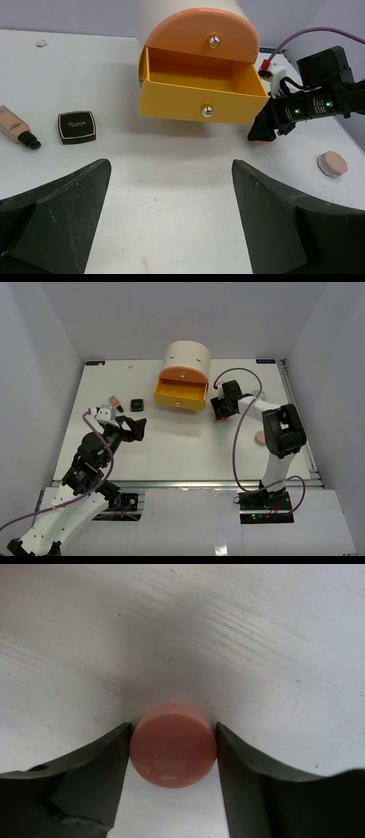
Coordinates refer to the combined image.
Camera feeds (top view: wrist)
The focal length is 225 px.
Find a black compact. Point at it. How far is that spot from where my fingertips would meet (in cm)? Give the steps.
Where the fingertips would meet: pixel (170, 164), depth: about 14.9 cm
Black compact: pixel (77, 126), depth: about 43.2 cm
Forward = object depth - fingertip depth = 43.2 - 14.9 = 28.3 cm
Right of the fingertips: about -19.1 cm
Down from the fingertips: about -4.0 cm
Distance = sqrt(forward^2 + right^2 + down^2) = sqrt(28.3^2 + (-19.1)^2 + (-4.0)^2) = 34.4 cm
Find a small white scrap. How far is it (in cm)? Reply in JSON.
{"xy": [41, 42], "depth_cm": 55.6}
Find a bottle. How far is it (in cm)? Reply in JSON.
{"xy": [17, 126], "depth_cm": 38.7}
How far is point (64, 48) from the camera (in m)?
0.567
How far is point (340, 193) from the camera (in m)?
0.546
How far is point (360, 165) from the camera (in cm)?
62.5
